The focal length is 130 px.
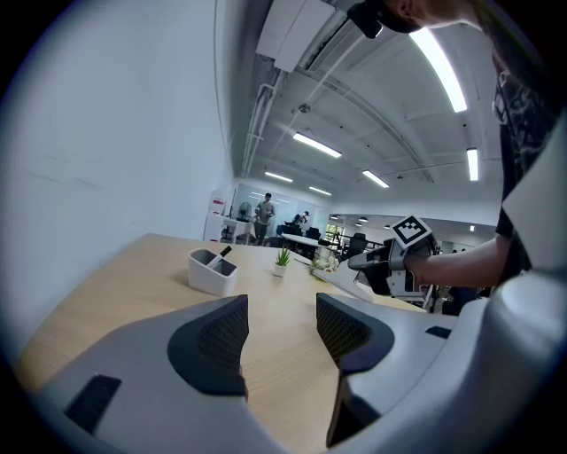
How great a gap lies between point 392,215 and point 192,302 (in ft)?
19.41

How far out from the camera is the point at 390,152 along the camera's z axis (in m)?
2.96

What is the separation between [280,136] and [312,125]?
1.18m

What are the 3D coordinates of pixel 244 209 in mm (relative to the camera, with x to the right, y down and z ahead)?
(-1387, -692, 4738)

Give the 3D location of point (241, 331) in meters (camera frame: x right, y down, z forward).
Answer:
(-0.032, 0.078, 0.085)

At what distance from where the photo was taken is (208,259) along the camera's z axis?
381 mm

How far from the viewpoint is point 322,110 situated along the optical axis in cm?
242.0

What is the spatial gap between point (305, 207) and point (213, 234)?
12.903 ft

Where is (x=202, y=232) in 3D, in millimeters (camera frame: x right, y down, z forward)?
(-1449, 72, 2196)

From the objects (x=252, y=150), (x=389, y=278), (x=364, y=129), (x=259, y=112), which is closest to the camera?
(x=389, y=278)

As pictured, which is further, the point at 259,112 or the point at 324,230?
the point at 324,230

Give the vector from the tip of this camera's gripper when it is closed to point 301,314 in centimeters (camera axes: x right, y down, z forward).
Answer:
(4.0, 16.8, 20.1)

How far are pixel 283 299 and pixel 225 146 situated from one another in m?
3.02

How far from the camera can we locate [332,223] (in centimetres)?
530.3

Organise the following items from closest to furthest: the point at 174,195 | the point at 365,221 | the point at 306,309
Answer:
the point at 306,309 < the point at 174,195 < the point at 365,221

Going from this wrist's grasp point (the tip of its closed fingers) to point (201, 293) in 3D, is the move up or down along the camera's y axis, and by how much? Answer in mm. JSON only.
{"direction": "down", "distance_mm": 112}

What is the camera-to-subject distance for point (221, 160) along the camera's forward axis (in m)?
2.42

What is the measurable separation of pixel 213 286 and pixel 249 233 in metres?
3.65

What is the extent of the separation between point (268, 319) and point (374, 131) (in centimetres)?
410.4

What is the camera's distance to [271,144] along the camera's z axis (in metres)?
4.37

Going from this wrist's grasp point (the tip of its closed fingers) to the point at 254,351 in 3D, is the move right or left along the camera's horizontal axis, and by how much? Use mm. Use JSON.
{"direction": "left", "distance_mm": 56}

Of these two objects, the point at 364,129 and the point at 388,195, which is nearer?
the point at 364,129

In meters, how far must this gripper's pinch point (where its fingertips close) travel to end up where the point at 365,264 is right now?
0.23

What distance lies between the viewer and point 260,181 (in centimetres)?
521.9

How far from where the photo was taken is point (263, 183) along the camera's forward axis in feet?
17.19

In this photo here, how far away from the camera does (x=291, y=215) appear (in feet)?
17.53

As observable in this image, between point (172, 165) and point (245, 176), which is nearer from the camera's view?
point (172, 165)
